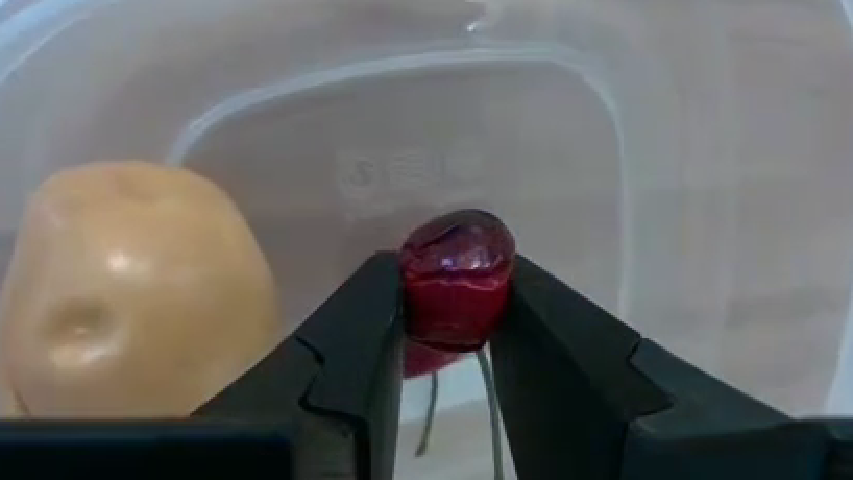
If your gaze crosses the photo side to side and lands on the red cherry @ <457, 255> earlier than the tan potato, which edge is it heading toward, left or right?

left

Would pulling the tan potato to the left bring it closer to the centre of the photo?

no

